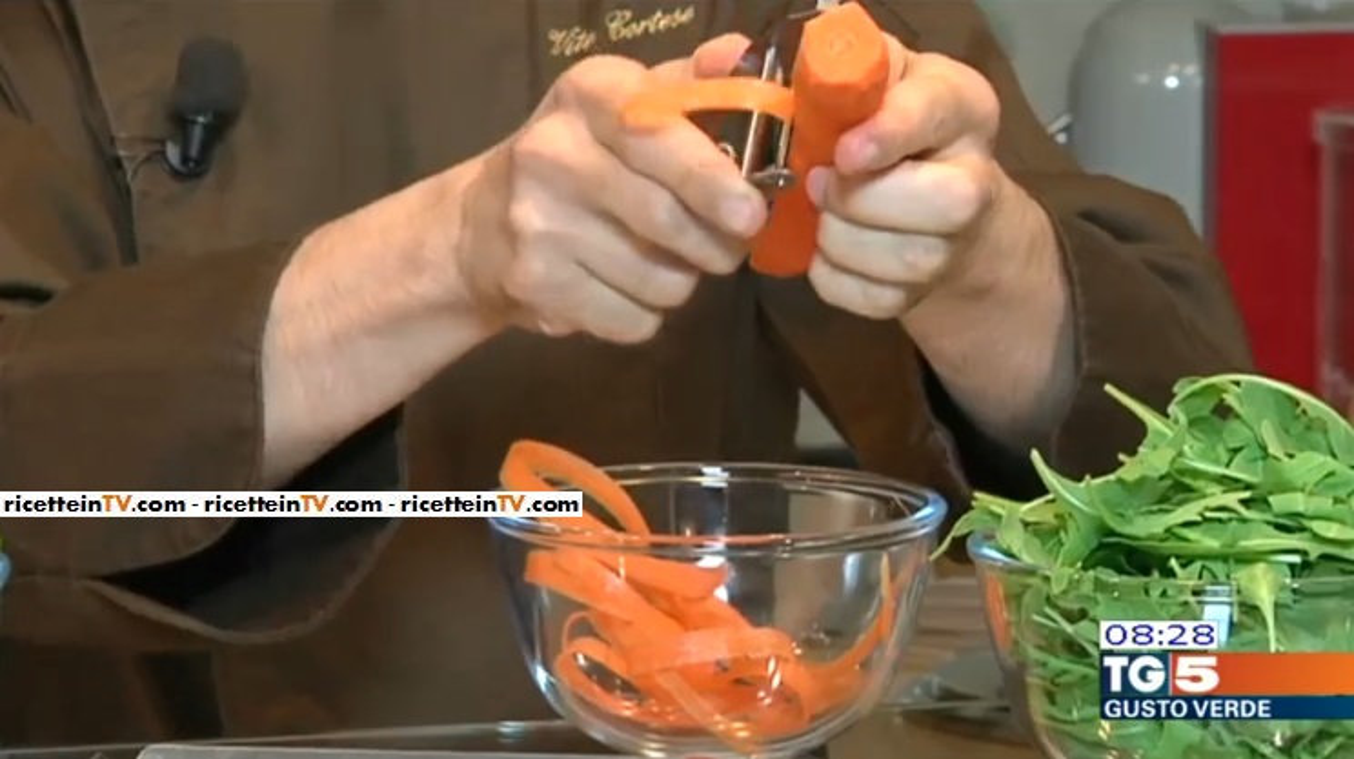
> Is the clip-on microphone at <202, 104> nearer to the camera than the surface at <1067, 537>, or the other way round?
the surface at <1067, 537>
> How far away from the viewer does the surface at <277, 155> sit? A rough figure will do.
1122 mm
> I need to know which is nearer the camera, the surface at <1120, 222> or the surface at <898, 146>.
the surface at <898, 146>
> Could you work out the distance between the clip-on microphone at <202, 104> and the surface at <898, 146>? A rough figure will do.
355 mm
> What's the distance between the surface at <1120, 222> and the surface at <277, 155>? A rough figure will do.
333 mm
